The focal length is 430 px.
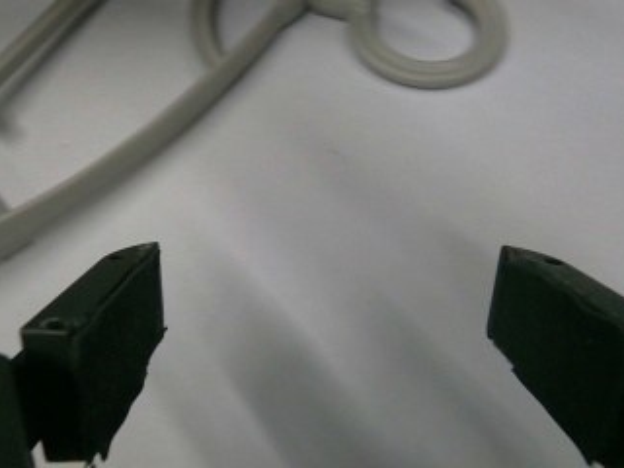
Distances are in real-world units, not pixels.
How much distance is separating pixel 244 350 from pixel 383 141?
0.297ft

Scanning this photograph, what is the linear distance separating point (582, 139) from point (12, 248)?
208mm

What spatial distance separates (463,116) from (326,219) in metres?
0.069

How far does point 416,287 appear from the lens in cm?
13.5

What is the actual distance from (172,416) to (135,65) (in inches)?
5.74

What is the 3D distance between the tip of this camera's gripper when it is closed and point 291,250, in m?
0.029

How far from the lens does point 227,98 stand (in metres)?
0.171

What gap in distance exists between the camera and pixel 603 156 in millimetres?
156

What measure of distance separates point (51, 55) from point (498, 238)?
0.664 ft

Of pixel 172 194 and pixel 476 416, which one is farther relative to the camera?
pixel 172 194

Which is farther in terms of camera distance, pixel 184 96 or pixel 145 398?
pixel 184 96

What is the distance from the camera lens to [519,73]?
17.5 cm

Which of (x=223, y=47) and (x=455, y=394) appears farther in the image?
(x=223, y=47)

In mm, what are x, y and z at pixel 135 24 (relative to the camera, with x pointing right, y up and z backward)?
(-83, 99, -193)

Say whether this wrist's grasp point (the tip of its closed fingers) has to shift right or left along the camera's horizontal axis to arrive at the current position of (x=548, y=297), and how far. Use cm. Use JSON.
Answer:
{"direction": "right", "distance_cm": 4.1}

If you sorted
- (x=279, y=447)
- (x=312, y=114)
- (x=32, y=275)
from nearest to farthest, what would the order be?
(x=279, y=447), (x=32, y=275), (x=312, y=114)

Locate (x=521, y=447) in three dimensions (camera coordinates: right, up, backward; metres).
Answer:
(0.055, -0.056, -0.115)

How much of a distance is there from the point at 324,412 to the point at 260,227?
0.204ft

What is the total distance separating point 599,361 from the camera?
6.9 centimetres

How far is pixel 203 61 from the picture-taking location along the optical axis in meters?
0.181

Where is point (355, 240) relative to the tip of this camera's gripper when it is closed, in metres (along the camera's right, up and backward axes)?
(0.013, 0.004, -0.030)

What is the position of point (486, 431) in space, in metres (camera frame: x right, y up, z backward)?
(0.047, -0.053, -0.117)

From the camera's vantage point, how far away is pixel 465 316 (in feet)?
0.429

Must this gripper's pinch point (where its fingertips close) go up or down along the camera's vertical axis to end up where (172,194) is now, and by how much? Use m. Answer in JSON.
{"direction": "up", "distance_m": 0.021}

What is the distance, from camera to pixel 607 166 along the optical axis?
6.08 inches

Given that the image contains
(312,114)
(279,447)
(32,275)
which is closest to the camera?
(279,447)

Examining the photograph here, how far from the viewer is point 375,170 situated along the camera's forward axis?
155 mm
